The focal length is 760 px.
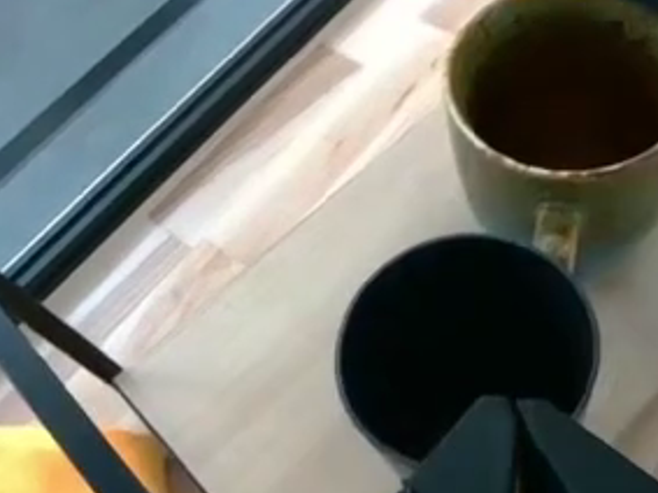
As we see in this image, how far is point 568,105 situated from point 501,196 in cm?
8.4

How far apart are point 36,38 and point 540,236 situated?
2018 millimetres

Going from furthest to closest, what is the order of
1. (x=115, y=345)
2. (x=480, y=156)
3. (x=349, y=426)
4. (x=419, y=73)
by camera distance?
(x=419, y=73), (x=115, y=345), (x=349, y=426), (x=480, y=156)

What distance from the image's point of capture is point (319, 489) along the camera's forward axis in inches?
13.29

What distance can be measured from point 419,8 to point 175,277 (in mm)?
260

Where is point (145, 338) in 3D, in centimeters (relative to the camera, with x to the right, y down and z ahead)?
(-10.3, 5.3, 45.0)

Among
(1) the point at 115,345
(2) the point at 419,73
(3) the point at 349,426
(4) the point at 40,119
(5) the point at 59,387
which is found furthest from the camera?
(4) the point at 40,119

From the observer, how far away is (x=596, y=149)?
1.182ft

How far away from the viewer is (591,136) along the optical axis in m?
0.355

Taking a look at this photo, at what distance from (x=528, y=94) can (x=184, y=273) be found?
236 millimetres

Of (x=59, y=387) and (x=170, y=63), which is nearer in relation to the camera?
(x=59, y=387)

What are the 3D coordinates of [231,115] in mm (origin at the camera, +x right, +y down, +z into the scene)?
(-63, -88, 530)

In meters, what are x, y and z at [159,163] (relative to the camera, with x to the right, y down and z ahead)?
(-0.105, -0.051, 0.504)

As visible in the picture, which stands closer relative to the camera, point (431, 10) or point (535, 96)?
point (535, 96)

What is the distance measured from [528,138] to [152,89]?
1.652 m

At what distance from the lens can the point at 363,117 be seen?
19.84 inches

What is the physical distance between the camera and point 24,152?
185.8 centimetres

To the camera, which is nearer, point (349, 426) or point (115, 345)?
point (349, 426)

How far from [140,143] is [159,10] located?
165.1cm

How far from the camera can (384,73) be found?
0.522m

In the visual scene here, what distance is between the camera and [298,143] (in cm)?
50.4

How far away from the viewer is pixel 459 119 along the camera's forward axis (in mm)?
282

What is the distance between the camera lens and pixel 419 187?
41.2 cm
